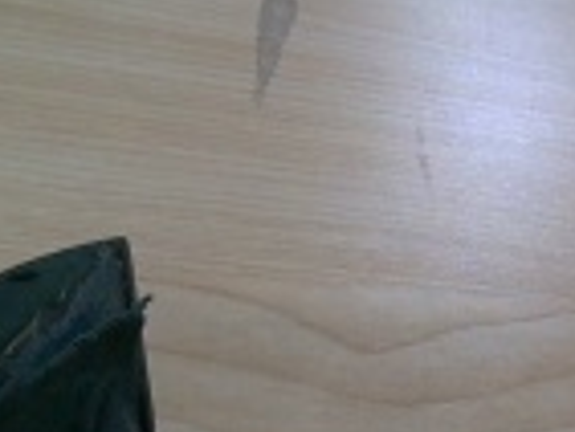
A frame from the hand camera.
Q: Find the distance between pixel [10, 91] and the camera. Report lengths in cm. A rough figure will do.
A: About 19 cm.
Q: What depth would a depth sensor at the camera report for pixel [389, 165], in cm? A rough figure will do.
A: About 18 cm.
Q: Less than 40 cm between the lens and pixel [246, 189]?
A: Yes.
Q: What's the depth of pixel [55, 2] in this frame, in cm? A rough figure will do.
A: About 21 cm.
